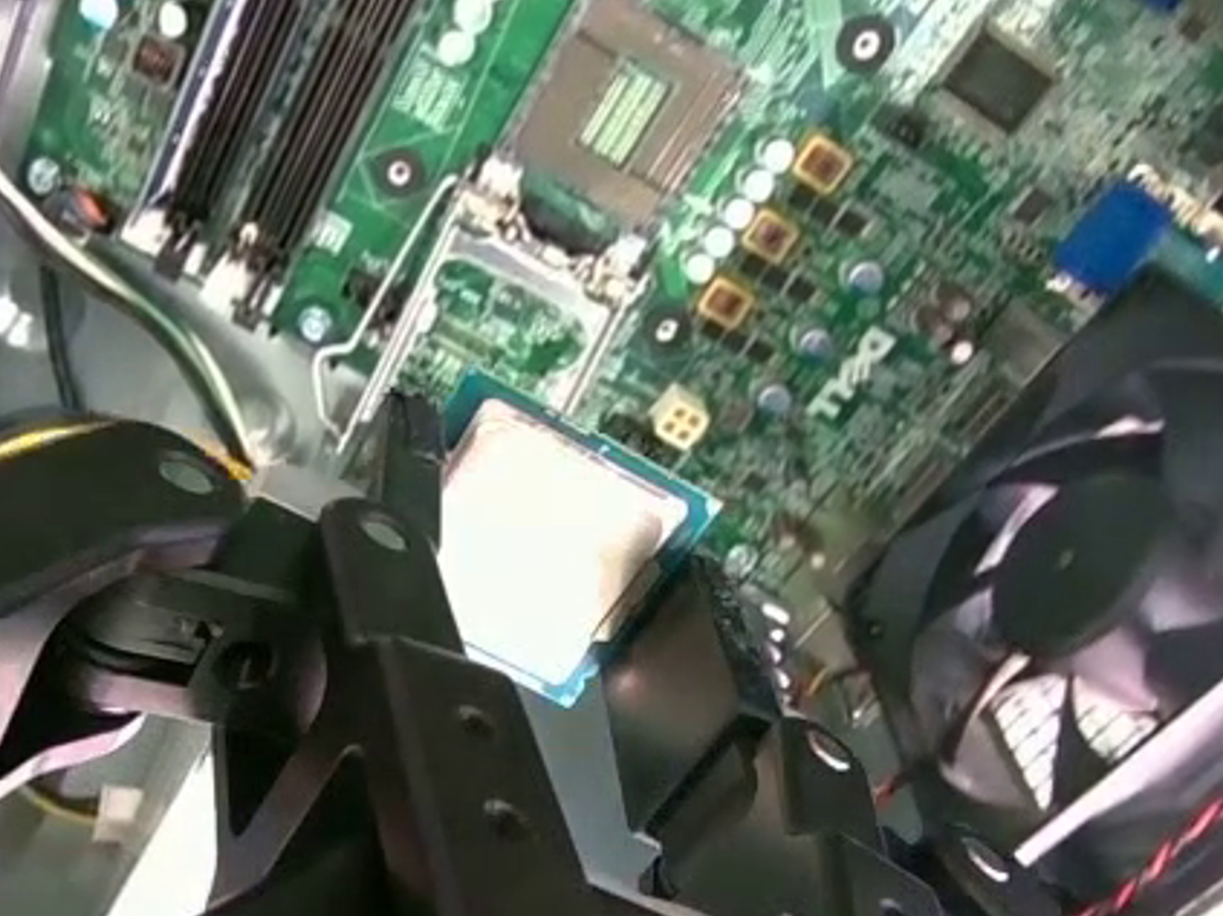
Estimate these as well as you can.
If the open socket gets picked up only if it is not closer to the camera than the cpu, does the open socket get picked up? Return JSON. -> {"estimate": "yes"}
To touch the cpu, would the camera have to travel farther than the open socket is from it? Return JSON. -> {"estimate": "no"}
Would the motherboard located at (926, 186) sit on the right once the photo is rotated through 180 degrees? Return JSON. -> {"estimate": "no"}
